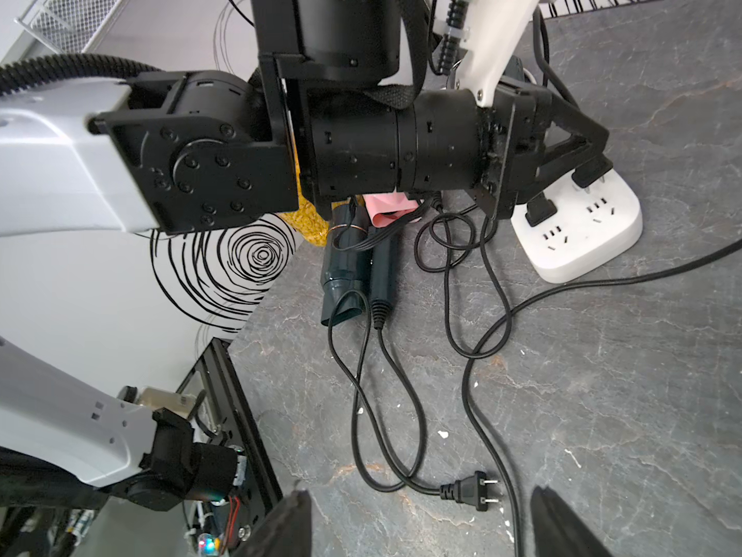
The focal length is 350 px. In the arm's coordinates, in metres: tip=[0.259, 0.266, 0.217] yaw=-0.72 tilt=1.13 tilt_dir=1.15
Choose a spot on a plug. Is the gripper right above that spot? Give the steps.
Plug: pixel (467, 490)
Spot straight below the gripper: (578, 538)
Offset right in the image ≈ -0.077 m
Offset up in the image ≈ 0.032 m
Image right, in the arm's axes = (cos(yaw), sin(yaw)) = (cos(-0.72), sin(-0.72)) = (0.752, -0.659)
Image up, in the arm's axes = (-sin(yaw), cos(yaw)) = (0.659, 0.752)
Move = offset right × image right + offset up × image up = -0.077 × (0.752, -0.659) + 0.032 × (0.659, 0.752) = (-0.037, 0.075) m
New position = tip + move = (0.259, 0.266) + (-0.037, 0.075) = (0.222, 0.341) m
Distance to move = √((-0.037)² + 0.075²) = 0.084 m
Lined up (within 0.02 m)? 0.084 ≥ 0.02, so no
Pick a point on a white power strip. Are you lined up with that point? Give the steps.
White power strip: pixel (594, 225)
Spot straight below the gripper: (578, 538)
Offset right in the image ≈ 0.071 m
Offset up in the image ≈ 0.214 m
Image right, in the arm's axes = (cos(yaw), sin(yaw)) = (cos(-0.72), sin(-0.72)) = (0.752, -0.659)
Image up, in the arm's axes = (-sin(yaw), cos(yaw)) = (0.659, 0.752)
Move = offset right × image right + offset up × image up = 0.071 × (0.752, -0.659) + 0.214 × (0.659, 0.752) = (0.194, 0.114) m
New position = tip + move = (0.259, 0.266) + (0.194, 0.114) = (0.453, 0.380) m
Distance to move = √(0.194² + 0.114²) = 0.225 m
Lined up (within 0.02 m)? 0.225 ≥ 0.02, so no
